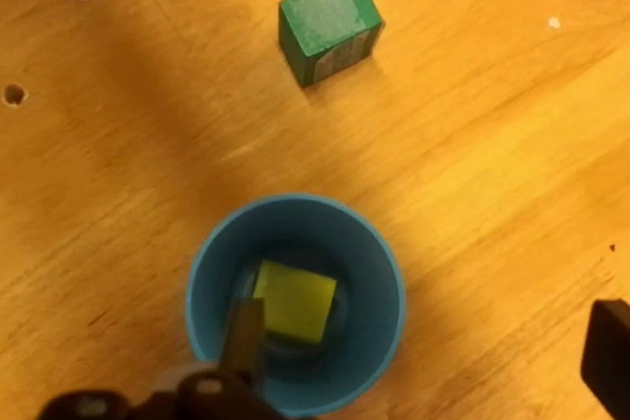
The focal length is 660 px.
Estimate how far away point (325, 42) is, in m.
0.283
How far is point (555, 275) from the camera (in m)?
0.325
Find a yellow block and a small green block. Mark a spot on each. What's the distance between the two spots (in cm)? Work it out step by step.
Yellow block: at (298, 303), depth ~ 28.2 cm
Small green block: at (329, 26), depth ~ 28.3 cm
Offset in the image plane ~ 11.9 cm
Depth offset = 28.3 - 28.2 = 0.1 cm
Straight-line distance = sqrt(offset in the image plane**2 + depth offset**2) = sqrt(11.9**2 + 0.1**2) = 11.9 cm
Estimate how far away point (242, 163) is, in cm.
32.1
